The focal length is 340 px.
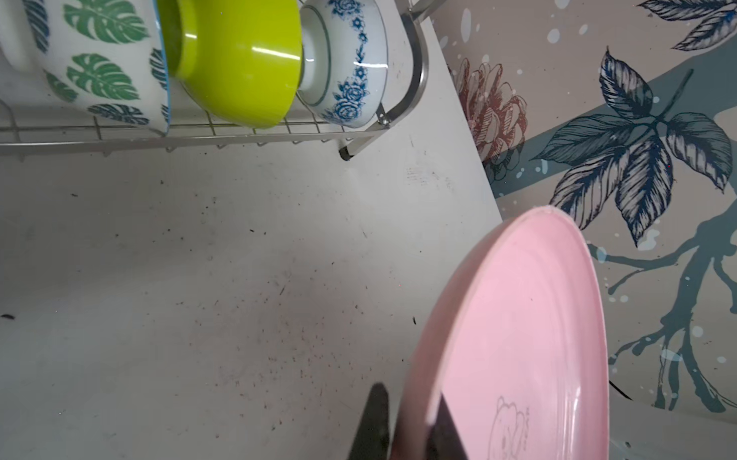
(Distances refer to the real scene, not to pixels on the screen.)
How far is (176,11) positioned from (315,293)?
0.234 meters

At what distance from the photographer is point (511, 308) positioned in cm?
14.8

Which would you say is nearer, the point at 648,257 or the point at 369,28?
the point at 369,28

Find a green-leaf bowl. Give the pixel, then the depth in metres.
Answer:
(80, 26), 0.154 metres

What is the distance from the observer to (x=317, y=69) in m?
0.275

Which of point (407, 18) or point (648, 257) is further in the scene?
point (648, 257)

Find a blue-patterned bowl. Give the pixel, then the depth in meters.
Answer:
(351, 58), 0.264 meters

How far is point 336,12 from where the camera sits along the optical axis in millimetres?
260

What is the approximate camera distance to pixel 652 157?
20.82 inches

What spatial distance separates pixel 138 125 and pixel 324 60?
13.5cm

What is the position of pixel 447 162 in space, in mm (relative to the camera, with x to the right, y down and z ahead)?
(143, -114, 587)

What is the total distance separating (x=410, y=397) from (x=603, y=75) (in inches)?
27.26

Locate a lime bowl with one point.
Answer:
[236, 43]

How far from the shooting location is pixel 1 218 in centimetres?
22.4

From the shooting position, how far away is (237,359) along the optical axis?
0.283 m

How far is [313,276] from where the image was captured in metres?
0.347

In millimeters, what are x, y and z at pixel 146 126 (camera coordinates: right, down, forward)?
(-124, -56, 202)

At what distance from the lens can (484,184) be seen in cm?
66.4

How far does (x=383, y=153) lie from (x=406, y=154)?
5.3 centimetres

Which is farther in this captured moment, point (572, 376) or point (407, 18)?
point (407, 18)
